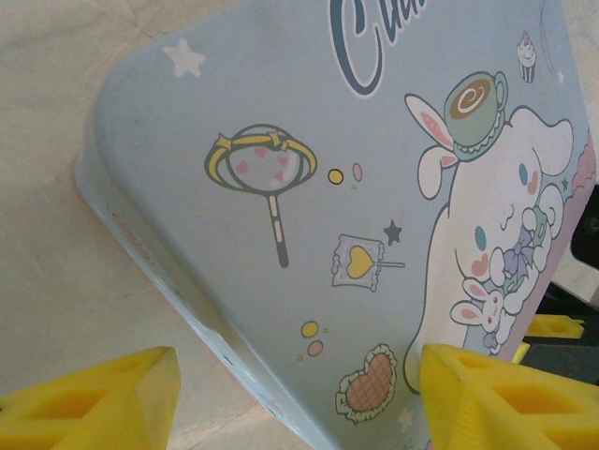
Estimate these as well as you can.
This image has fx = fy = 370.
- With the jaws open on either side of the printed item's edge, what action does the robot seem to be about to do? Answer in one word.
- Grasping
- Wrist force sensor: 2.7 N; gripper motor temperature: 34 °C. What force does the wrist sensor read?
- The wrist force sensor reads 2.7 N.
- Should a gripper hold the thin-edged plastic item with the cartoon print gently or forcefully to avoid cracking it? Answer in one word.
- Gently
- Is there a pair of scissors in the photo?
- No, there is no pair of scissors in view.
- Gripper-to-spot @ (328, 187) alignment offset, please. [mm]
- Approximately 6 mm to the right and 46 mm up.
